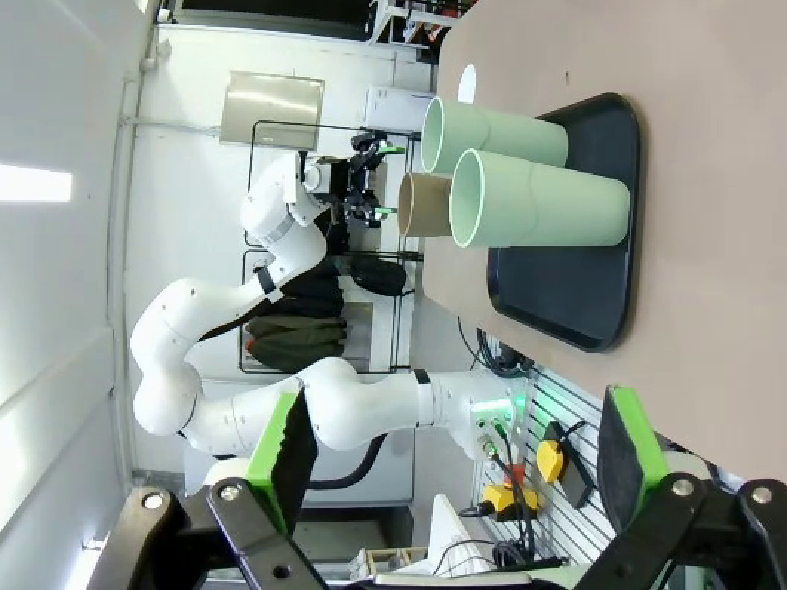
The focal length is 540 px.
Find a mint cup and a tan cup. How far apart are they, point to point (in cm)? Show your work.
Mint cup: pixel (507, 200), depth: about 43.9 cm
Tan cup: pixel (426, 193), depth: about 65.9 cm
Offset across the image: about 8.0 cm
Depth offset = 65.9 - 43.9 = 22.0 cm
Straight-line distance = sqrt(offset across the image^2 + depth offset^2) = sqrt(8.0^2 + 22.0^2) = 23.4 cm
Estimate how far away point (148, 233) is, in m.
3.822
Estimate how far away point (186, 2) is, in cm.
389.7
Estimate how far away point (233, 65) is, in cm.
394.3
